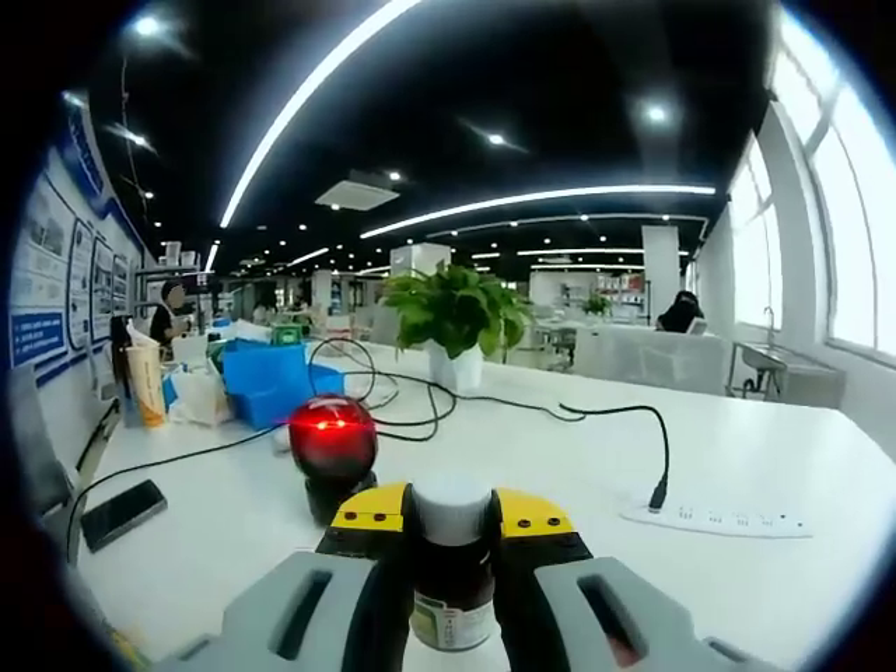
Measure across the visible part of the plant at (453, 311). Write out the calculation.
True span ≈ 33.3 cm
Endpoints: (387, 297), (524, 327)
Span in pixels = √((524 - 387)² + (327 - 297)²) = 140 px
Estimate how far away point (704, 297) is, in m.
3.905
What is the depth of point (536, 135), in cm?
245.1
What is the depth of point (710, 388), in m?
0.650
